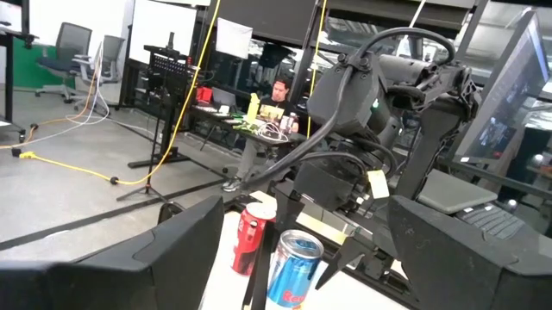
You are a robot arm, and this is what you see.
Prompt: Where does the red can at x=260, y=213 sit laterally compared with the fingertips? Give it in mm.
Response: For the red can: 43 mm to the left.

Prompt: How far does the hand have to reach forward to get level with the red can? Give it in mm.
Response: It's 323 mm.

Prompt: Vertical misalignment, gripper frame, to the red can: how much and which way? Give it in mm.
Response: Go 201 mm down.

